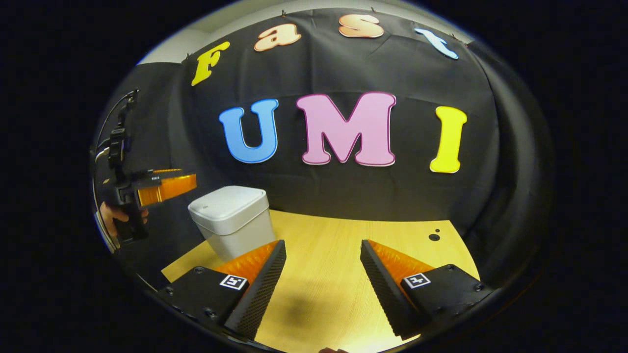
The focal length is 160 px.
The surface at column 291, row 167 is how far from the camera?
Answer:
That's 65.6 cm.
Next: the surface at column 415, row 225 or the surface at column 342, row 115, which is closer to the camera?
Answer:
The nearer one is the surface at column 342, row 115.
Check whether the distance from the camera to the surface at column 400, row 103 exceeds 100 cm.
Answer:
no
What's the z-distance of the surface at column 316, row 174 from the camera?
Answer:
64.1 cm or so.
